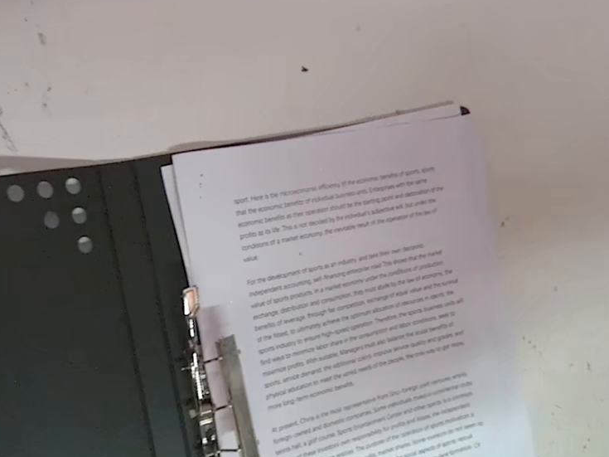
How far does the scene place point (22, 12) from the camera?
0.284 metres

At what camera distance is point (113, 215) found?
0.963ft

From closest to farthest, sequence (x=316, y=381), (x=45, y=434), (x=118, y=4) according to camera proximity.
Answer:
(x=45, y=434)
(x=118, y=4)
(x=316, y=381)

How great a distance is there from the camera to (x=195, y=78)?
32.6 cm

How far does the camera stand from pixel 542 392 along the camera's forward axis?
424mm

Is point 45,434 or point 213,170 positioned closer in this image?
point 45,434

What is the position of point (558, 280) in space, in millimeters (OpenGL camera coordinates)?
(178, -38, -438)

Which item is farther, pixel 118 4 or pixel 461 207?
pixel 461 207

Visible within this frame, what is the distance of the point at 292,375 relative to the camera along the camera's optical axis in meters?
0.335

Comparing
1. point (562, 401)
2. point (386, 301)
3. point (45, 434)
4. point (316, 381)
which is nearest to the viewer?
point (45, 434)

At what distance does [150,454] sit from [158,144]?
0.163 m

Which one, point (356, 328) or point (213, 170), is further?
point (356, 328)

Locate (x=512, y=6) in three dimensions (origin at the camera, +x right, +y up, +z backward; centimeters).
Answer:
(14.1, 14.4, -43.9)

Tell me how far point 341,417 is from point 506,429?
0.418ft

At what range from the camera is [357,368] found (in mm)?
357

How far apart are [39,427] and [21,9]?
0.679 feet

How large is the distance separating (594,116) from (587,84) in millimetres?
23

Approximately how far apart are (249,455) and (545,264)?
0.253 m

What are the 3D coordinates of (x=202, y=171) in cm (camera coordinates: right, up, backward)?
(-6.0, 3.0, -31.8)

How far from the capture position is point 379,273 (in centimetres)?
37.0

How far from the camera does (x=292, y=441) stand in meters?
0.331

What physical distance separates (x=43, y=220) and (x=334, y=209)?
17.5 cm

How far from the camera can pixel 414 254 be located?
0.382 m
